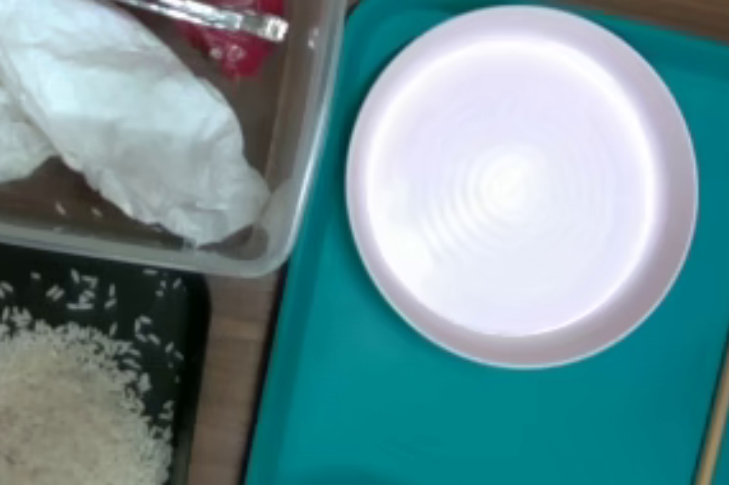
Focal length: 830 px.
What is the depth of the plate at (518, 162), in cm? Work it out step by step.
True span ≈ 18.7 cm
Edges: (522, 6), (522, 366)
Span in pixels = 366 - 6 = 360 px
Depth = focal length · true span / span in pixels = 830 · 18.7 / 360 = 43.1 cm
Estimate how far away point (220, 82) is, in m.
0.436
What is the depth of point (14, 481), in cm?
41.5
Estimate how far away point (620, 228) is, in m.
0.447
